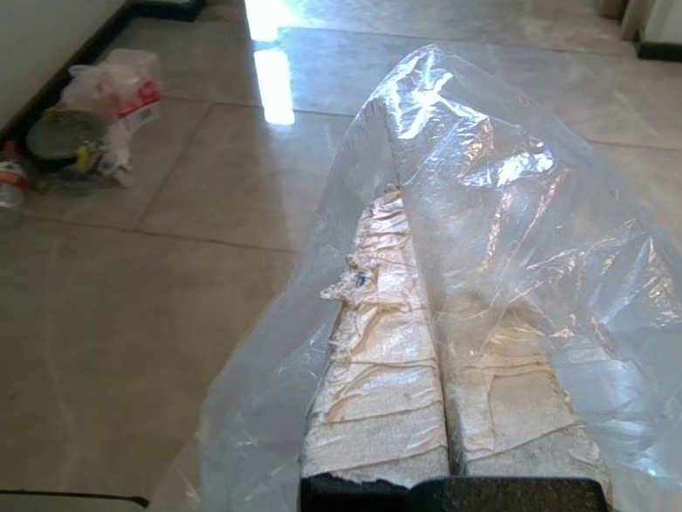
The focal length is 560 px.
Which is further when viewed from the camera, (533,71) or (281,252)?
(533,71)

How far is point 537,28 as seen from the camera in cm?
147.8

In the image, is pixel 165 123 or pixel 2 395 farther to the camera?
pixel 165 123

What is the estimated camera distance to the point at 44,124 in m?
1.14

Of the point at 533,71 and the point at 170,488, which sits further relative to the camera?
the point at 533,71

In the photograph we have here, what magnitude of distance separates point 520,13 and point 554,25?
10.7 centimetres

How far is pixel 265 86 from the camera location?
1339 millimetres

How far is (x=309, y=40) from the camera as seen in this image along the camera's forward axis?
147.3cm

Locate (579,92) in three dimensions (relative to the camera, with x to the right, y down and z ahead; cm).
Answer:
(56.0, -38.5, 128.4)

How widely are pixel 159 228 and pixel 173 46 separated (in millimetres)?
654

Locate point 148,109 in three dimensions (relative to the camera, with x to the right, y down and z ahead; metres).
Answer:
(-0.417, -0.320, 1.246)

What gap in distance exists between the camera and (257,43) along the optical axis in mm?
1475

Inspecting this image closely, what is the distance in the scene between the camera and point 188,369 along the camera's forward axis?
0.86 m

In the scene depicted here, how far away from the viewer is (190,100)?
131.2 centimetres

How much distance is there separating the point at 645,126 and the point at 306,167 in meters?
0.75

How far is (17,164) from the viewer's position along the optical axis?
1110 mm

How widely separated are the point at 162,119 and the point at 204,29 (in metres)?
0.41
